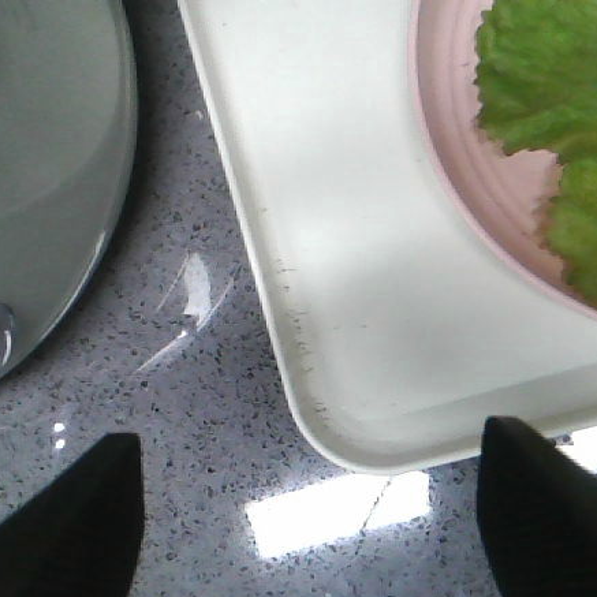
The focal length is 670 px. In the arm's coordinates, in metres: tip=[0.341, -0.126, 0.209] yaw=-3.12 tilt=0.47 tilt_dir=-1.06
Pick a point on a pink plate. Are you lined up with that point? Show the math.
Pink plate: pixel (503, 191)
Going straight down, the gripper lands at: (382, 392)
Offset right in the image ~ 0.043 m
Offset up in the image ~ 0.073 m
Image right, in the arm's axes = (cos(yaw), sin(yaw)) = (cos(-3.12), sin(-3.12)) = (-1.000, -0.022)
Image up, in the arm's axes = (-sin(yaw), cos(yaw)) = (0.022, -1.000)
Move = offset right * image right + offset up * image up = 0.043 * (-1.000, -0.022) + 0.073 * (0.022, -1.000) = (-0.041, -0.074) m
Target = tip + move = (0.341, -0.126) + (-0.041, -0.074) = (0.300, -0.200) m
Distance to move = sqrt((-0.041)**2 + (-0.074)**2) = 0.085 m
Lined up (within 0.02 m)? 0.085 >= 0.02, so no
